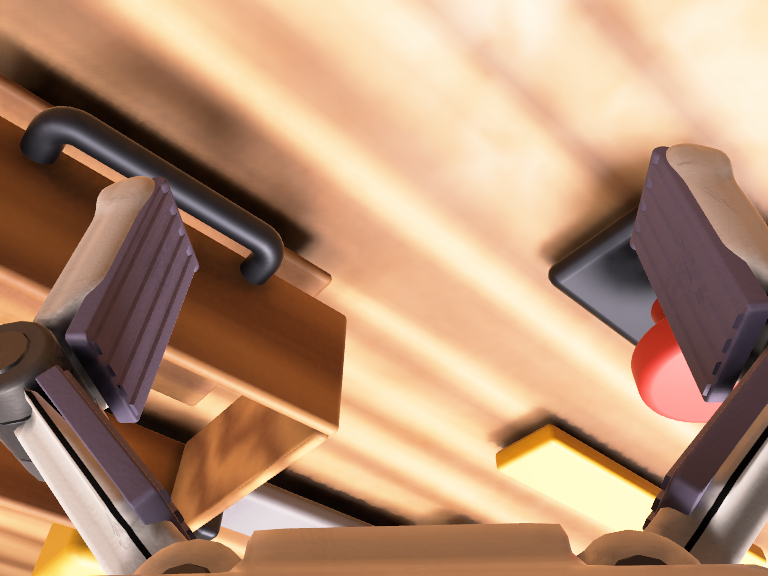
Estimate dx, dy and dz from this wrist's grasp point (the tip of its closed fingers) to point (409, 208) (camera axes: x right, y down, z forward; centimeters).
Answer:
(0.5, -1.3, 10.7)

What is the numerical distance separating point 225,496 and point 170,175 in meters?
0.115

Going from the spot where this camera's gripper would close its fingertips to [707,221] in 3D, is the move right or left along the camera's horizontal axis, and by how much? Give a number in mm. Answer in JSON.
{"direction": "right", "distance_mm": 49}

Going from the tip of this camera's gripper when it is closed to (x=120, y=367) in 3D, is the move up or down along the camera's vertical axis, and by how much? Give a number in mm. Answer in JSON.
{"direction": "down", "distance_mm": 31}

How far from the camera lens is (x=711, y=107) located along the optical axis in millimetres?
212

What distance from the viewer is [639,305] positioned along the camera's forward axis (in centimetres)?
25.5

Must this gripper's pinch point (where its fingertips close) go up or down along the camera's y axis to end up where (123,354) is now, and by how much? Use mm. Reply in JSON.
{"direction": "down", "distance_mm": 28}

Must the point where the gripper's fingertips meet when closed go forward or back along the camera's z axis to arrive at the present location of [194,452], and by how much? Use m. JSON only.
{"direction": "forward", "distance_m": 0.136}

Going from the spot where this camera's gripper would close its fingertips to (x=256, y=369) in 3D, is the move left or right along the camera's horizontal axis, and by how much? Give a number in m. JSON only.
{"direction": "left", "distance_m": 0.042}

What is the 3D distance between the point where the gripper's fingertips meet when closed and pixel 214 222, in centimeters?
7.6

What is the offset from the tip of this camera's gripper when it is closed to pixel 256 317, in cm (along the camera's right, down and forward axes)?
(-4.4, 2.6, 6.2)

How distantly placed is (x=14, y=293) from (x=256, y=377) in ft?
0.422

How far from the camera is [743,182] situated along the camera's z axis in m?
0.232

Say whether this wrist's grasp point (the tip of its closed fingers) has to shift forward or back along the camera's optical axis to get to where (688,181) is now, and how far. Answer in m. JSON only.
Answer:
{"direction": "back", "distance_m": 0.022}

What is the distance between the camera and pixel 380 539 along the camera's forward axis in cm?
6.2

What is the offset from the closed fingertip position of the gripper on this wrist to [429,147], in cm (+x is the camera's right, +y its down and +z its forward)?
(1.1, -3.2, 8.8)

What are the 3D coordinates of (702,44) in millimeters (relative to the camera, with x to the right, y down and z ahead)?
(99, -76, 197)

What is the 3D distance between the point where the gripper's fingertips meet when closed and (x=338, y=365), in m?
0.089

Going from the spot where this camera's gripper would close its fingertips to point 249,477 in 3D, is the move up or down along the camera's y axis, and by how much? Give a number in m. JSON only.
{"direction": "down", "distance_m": 0.082}

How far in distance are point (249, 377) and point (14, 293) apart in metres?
0.128
